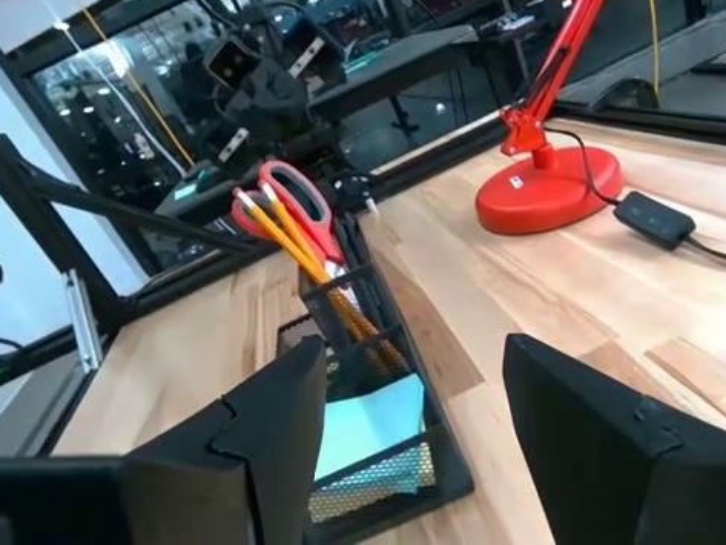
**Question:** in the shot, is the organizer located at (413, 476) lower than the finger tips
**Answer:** Yes.

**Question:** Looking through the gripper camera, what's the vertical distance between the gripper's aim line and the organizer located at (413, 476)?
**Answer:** A correction of 0.139m down.

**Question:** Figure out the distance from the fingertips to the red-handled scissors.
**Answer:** 0.311m.

